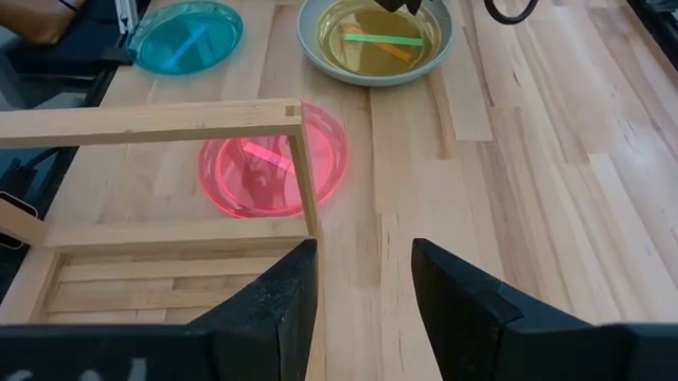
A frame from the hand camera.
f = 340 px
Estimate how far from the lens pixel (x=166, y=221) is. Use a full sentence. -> In this image, the depth of pixel (x=166, y=221) is roughly 30.3 centimetres.
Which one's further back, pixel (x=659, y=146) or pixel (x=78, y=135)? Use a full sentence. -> From the camera's viewpoint, the farther of pixel (x=659, y=146) and pixel (x=78, y=135) is pixel (x=659, y=146).
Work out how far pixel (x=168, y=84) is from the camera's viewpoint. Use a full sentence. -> Pixel (x=168, y=84) has a depth from the camera of 43.1 centimetres.
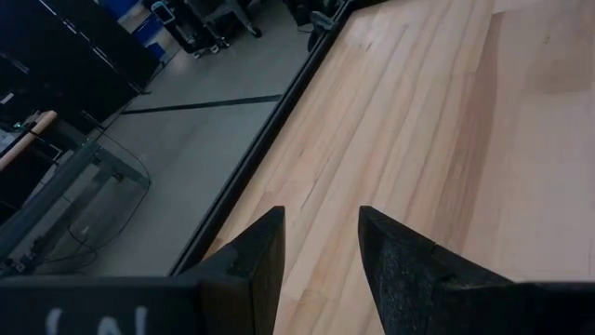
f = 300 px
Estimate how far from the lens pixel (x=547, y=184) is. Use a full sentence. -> In this image, the depth of pixel (x=547, y=184) is roughly 22.8 centimetres.
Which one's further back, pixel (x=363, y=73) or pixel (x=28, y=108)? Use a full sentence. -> From the camera's viewpoint, the farther of pixel (x=363, y=73) and pixel (x=28, y=108) is pixel (x=28, y=108).
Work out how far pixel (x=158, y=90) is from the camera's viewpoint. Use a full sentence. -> Pixel (x=158, y=90) has a depth from the camera of 437.7 centimetres.
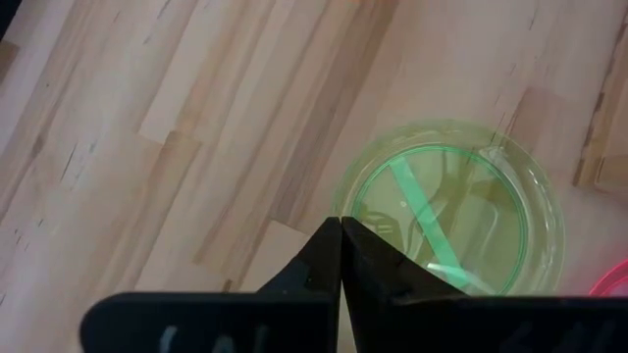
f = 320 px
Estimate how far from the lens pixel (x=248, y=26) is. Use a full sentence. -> In this image, the depth of pixel (x=248, y=26) is roughly 24.3 centimetres.
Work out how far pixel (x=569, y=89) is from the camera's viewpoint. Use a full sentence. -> Pixel (x=569, y=89) has a depth from the camera of 23.3 centimetres.
